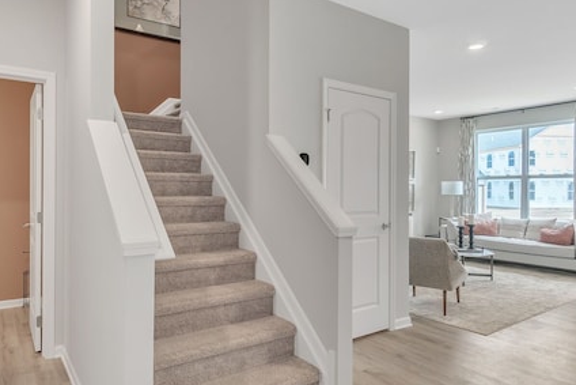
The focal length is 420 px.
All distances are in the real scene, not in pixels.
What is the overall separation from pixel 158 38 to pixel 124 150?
338cm

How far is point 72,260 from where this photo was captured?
9.03ft

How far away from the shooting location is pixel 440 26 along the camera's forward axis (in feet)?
12.7

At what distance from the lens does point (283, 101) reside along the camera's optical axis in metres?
3.00

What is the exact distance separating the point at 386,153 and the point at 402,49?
3.13 ft

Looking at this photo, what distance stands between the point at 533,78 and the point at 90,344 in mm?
6006

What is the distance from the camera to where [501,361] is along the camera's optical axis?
125 inches

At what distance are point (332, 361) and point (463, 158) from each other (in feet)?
24.2

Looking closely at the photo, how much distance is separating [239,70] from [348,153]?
1.08 m

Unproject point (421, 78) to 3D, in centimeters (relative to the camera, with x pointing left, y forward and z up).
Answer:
(-176, 579, 152)

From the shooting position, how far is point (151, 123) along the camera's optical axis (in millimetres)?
3848

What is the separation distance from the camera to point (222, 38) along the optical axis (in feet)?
11.2

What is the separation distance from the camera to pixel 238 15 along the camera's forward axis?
126 inches

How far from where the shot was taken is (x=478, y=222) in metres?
7.58

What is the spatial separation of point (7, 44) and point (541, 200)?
322 inches

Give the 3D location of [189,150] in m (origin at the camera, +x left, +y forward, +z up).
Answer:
(0.92, 3.83, 0.39)

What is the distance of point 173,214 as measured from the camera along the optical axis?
306 cm

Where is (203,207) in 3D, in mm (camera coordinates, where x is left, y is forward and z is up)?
(663, 3194, -117)

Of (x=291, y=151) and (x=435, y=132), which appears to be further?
(x=435, y=132)

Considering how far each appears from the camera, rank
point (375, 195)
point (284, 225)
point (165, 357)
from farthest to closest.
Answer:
point (375, 195), point (284, 225), point (165, 357)

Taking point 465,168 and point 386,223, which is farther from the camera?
point 465,168

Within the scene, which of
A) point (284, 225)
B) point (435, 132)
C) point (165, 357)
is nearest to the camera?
point (165, 357)

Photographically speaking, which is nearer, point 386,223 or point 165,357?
point 165,357
